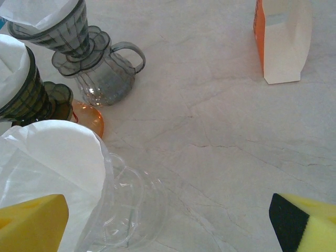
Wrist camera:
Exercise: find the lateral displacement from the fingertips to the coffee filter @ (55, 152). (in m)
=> Left: 0.088 m
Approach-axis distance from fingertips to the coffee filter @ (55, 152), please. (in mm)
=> 67 mm
